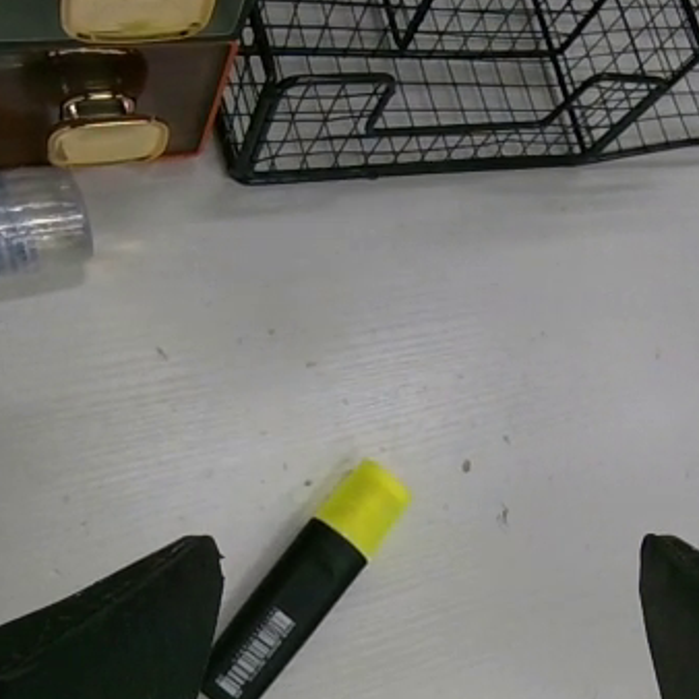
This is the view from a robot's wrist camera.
For alignment with the yellow-capped marker seen at 305,588, the direction of travel is left.
